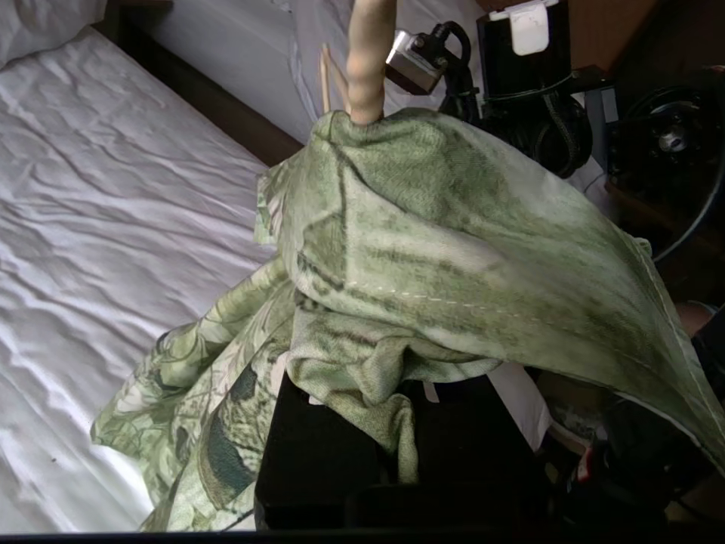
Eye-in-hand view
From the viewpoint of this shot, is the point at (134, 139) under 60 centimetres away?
no
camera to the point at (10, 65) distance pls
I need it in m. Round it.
0.81 metres
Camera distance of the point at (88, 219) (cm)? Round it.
63 centimetres
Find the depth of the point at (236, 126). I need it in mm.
1733 millimetres
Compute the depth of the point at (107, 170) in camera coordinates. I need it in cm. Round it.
72 centimetres
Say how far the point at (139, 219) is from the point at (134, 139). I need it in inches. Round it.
8 inches
